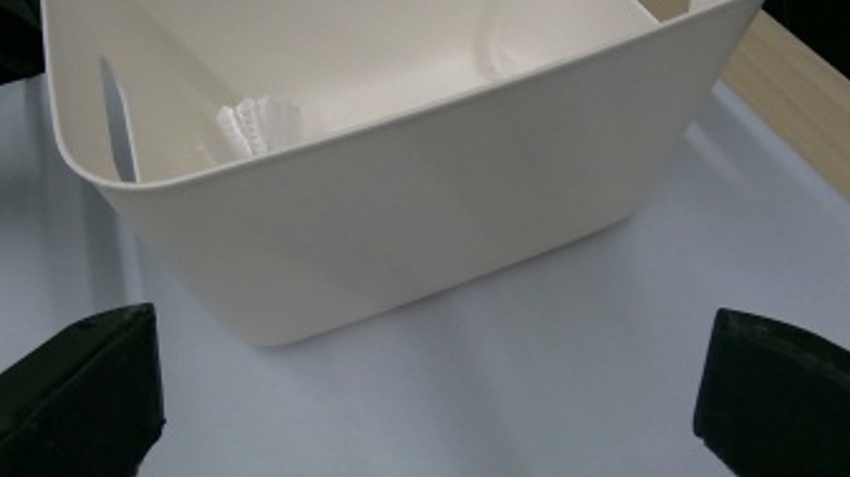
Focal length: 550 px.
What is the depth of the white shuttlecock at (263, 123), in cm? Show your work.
Physical size ≈ 5.0 cm
Opposite edges: (224, 135), (299, 114)
Size in pixels = √((299 − 224)² + (135 − 114)²) = 78 px
Depth = focal length × physical size ÷ size in pixels = 550 × 5.0 ÷ 78 = 35.3 cm
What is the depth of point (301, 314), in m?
0.254
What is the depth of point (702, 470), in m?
0.244
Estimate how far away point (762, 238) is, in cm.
30.0
